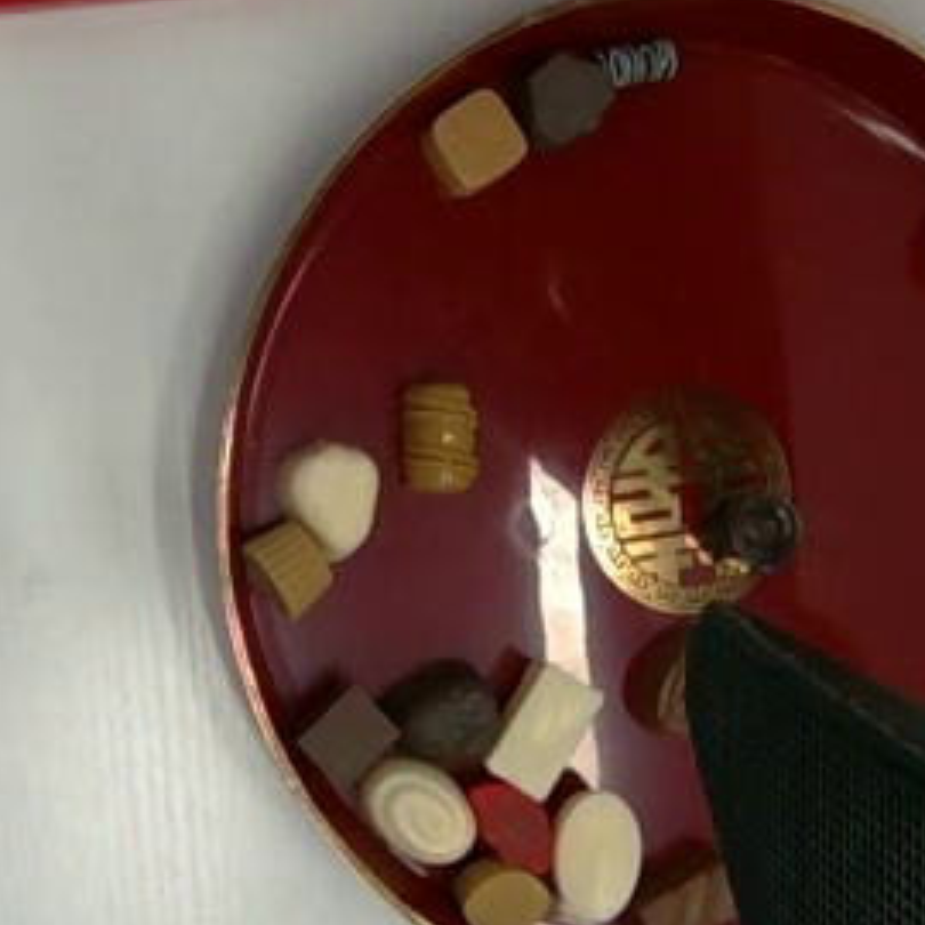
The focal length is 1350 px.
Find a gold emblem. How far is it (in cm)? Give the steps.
Position in the image: (686, 495)
Opposite edges: (640, 599), (721, 395)
Size in pixels = sqrt((721 - 640)^2 + (599 - 395)^2) = 219 px
True size: about 6.8 cm
Depth = focal length * true size / size in pixels = 1350 * 6.8 / 219 = 41.9 cm
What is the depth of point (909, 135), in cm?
42.5
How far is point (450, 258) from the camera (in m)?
0.40
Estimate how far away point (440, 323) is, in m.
0.40
